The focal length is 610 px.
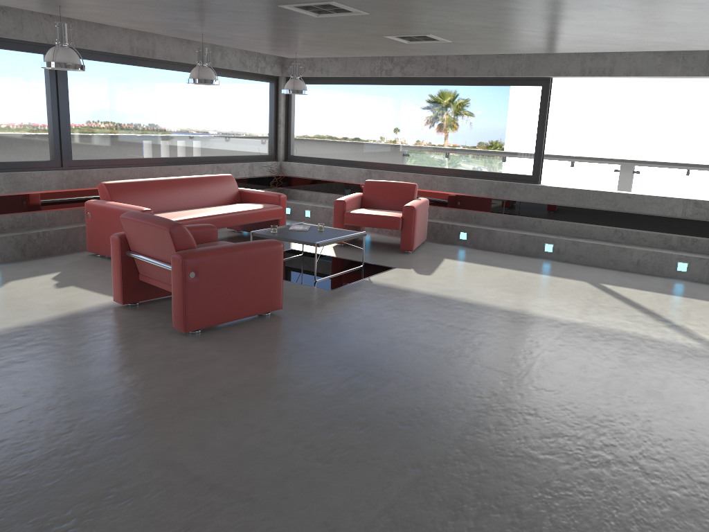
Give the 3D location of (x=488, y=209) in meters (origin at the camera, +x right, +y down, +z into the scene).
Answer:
(2.02, -0.85, 9.27)

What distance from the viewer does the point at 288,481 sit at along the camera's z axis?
297 cm

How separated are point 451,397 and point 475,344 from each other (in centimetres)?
108

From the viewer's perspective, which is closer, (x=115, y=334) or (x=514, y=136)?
(x=115, y=334)

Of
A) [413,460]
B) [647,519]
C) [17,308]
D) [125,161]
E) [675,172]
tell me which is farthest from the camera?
[675,172]

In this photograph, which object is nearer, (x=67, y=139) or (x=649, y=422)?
(x=649, y=422)

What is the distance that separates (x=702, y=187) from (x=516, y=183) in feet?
10.9

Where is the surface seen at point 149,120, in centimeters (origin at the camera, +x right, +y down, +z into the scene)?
(-295, -209, 883)

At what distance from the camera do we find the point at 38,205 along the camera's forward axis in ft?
24.5

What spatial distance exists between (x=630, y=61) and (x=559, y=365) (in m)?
5.14

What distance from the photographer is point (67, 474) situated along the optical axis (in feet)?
9.68

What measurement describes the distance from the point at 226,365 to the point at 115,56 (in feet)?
18.5

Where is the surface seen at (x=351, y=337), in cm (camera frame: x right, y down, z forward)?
(-3, 58, 503)

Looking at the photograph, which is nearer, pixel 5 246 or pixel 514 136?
pixel 5 246

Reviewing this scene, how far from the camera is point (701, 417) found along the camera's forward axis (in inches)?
152

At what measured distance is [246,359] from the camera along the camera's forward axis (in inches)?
176

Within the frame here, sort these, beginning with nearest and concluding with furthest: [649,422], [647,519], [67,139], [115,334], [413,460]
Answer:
1. [647,519]
2. [413,460]
3. [649,422]
4. [115,334]
5. [67,139]

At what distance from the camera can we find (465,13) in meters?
5.13

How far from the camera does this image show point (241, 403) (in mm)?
3767

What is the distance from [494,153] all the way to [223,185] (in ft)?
13.3

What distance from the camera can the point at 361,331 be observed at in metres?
5.18

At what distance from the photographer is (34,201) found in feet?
24.4

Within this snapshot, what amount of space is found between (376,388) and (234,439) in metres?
1.09
